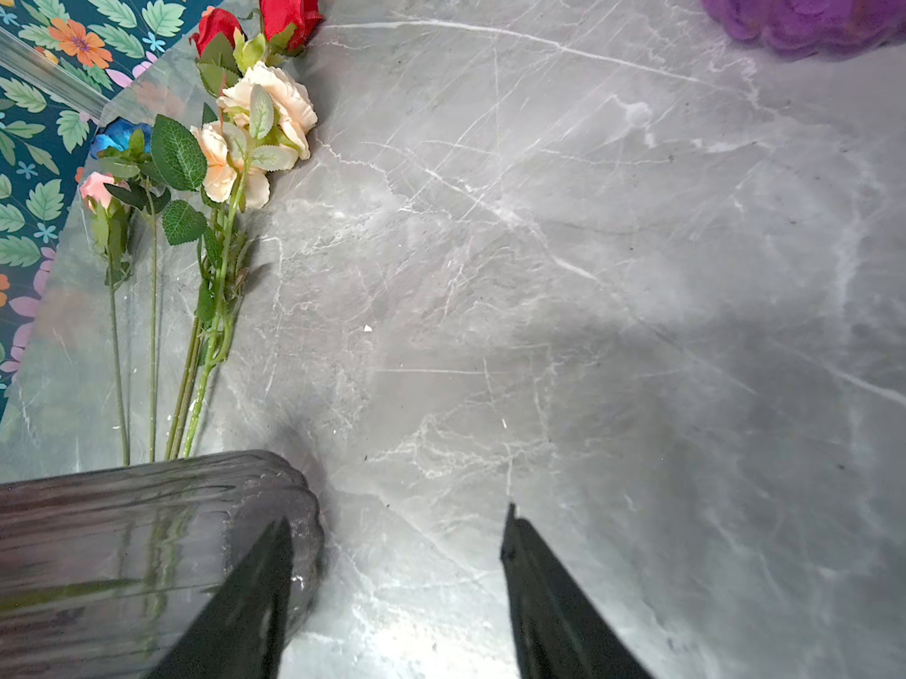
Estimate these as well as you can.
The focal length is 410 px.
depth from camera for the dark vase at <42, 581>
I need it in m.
It's roughly 0.151 meters from the lens.
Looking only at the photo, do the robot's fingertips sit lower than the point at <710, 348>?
Yes.
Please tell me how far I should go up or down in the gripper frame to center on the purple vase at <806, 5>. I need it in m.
Move the gripper 0.116 meters up.
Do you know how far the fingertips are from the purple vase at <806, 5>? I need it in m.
0.241 meters in a straight line.
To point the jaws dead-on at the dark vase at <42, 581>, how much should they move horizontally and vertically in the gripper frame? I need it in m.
You'd move 0.130 meters to the left and 0.065 meters down.
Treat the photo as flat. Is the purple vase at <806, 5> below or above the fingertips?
In the photo, the purple vase at <806, 5> is above the fingertips.
